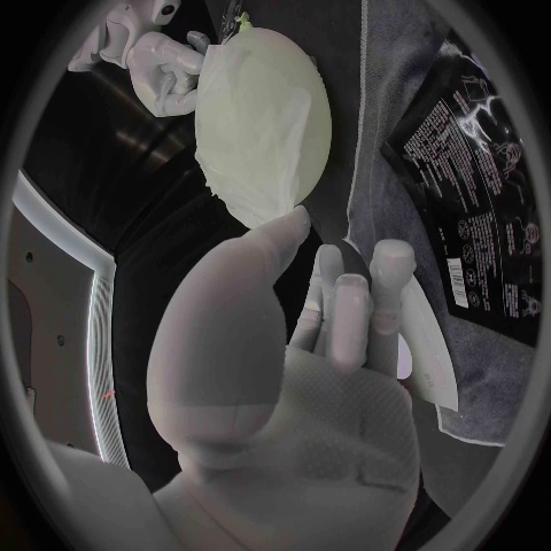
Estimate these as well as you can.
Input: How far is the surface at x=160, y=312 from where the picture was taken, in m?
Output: The camera is 0.747 m from the surface at x=160, y=312.
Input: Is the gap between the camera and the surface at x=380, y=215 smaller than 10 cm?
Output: No
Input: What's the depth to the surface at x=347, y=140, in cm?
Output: 14.0 cm or so.
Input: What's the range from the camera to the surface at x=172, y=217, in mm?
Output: Around 901 mm.
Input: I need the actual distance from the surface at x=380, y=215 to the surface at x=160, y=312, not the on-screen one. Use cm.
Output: Estimated: 103.2 cm.
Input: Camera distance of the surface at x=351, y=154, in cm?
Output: Estimated at 14.6 cm.
